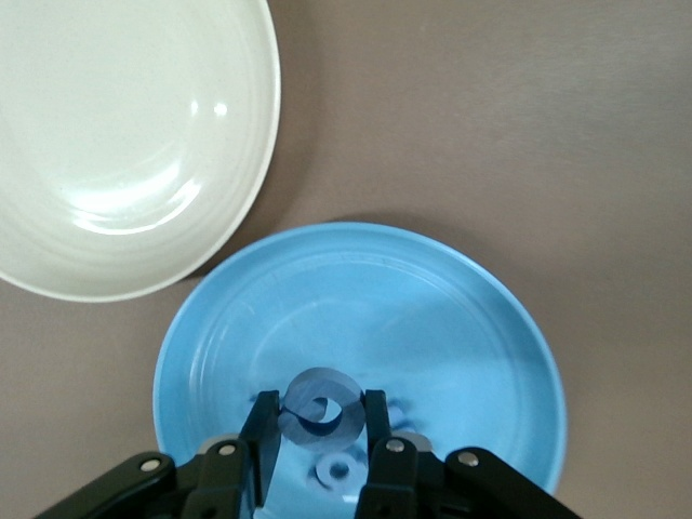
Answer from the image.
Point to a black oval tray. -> This photo doesn't show any black oval tray.
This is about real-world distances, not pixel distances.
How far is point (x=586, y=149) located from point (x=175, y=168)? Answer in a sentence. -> The actual distance between point (x=586, y=149) and point (x=175, y=168) is close to 20.0cm.
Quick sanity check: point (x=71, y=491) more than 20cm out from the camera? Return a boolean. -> True
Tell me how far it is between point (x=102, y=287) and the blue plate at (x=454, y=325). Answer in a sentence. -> Going straight from point (x=102, y=287) to the blue plate at (x=454, y=325) covers 17.8cm.
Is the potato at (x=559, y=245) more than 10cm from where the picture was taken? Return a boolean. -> This photo doesn't show any potato.
